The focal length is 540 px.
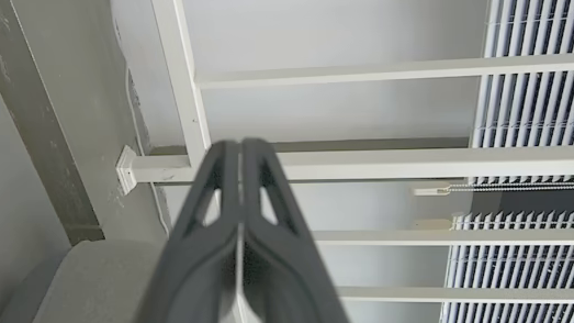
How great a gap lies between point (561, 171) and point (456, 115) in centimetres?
21.3

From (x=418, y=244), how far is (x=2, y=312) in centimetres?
78.2

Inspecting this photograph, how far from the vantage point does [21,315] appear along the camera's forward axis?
0.657m

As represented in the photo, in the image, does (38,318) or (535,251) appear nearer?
(38,318)

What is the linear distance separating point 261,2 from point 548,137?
56.8 cm

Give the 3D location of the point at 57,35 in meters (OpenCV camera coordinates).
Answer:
(-0.347, -0.190, 0.767)

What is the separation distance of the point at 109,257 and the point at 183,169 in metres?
0.310

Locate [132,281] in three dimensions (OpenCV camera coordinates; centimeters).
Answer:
(-20.1, 15.7, 68.8)

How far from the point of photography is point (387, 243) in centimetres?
112.5

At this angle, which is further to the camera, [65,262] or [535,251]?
[535,251]

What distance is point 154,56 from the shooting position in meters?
1.041

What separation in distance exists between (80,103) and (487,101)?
68.9 cm

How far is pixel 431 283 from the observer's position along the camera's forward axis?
1289 millimetres

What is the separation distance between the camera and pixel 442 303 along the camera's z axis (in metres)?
1.266

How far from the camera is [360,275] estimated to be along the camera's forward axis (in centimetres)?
129.8

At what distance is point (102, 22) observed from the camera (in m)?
0.933

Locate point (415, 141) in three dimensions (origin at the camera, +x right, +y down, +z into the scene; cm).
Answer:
(26.1, -4.4, 114.9)

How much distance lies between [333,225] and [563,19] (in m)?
0.632

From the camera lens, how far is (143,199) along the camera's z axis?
113.9cm

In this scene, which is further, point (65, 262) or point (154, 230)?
point (154, 230)

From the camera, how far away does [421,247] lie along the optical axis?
1230 millimetres
